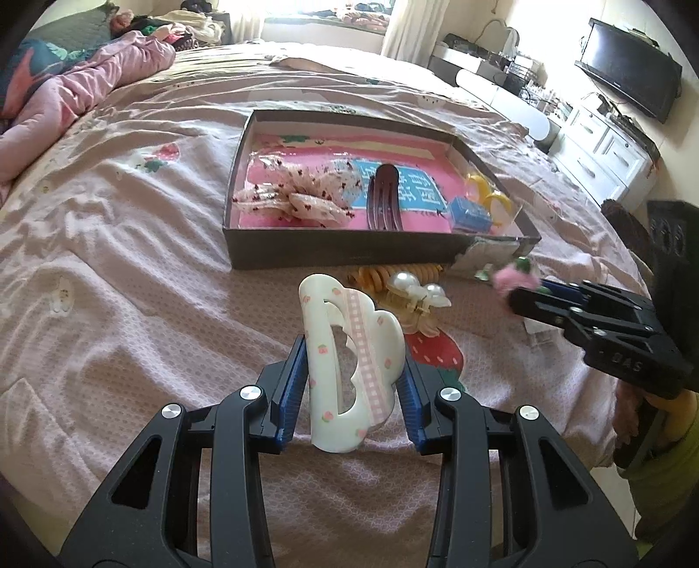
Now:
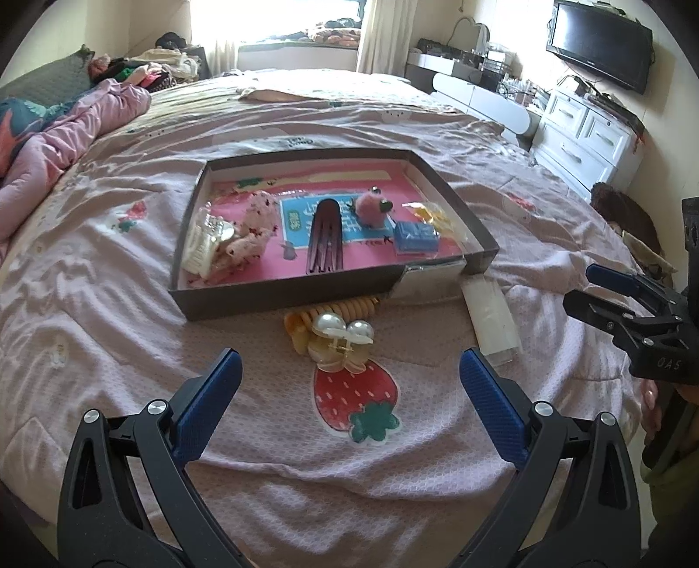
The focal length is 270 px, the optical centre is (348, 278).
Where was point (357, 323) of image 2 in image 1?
[430, 287]
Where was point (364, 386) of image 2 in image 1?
[433, 351]
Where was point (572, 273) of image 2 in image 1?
[593, 274]
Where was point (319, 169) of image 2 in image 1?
[367, 137]
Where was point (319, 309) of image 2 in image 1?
[388, 268]
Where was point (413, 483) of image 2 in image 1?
hidden
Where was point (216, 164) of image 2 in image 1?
[262, 115]
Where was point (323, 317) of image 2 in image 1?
[398, 276]
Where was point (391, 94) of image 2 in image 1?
[421, 82]
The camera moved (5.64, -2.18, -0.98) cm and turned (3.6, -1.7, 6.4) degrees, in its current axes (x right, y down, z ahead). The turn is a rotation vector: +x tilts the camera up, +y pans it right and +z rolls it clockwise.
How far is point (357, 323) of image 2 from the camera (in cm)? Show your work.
Same point in image 1: (430, 287)
Lens distortion: small
Without the rotation = (430, 287) rotated by (-3.6, 1.7, -6.4) degrees = (441, 294)
Parallax in x = 441 - 357 = 84 px
Pixels from centre = 441 - 348 = 93 px
Depth = (focal length × move right - pixels from centre × move ahead) / parallax = (270 × 5.64 - 93 × (-0.98)) / 84 = (1522.8 - (-91.14)) / 84 = 1613.94 / 84 = 19.2 cm
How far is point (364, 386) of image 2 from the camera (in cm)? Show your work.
Same point in image 1: (433, 351)
Lens distortion: small
Without the rotation = (433, 351) rotated by (-3.6, 1.7, -6.4) degrees = (452, 360)
Parallax in x = 452 - 364 = 88 px
Pixels from centre = 452 - 348 = 104 px
Depth = (focal length × move right - pixels from centre × move ahead) / parallax = (270 × 5.64 - 104 × (-0.98)) / 88 = (1522.8 - (-101.92)) / 88 = 1624.72 / 88 = 18.5 cm
